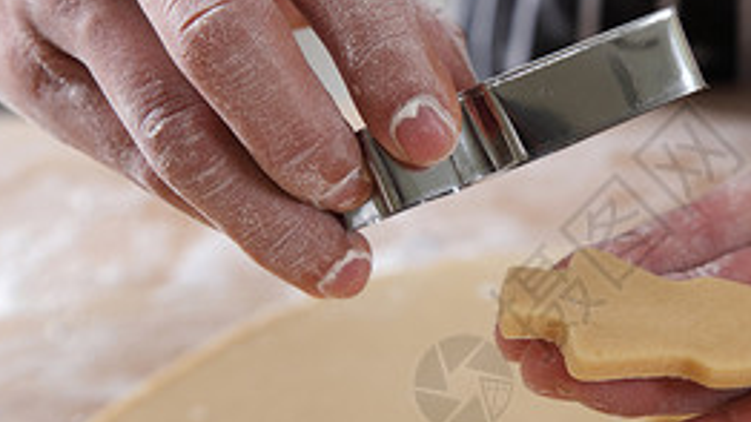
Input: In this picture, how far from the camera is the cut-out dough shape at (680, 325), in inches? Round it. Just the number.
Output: 20
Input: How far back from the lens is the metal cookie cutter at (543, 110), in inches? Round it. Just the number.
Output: 18
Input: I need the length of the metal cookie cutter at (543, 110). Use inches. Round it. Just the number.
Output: 3
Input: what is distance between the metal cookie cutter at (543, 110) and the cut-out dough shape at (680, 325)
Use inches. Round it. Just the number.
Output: 3
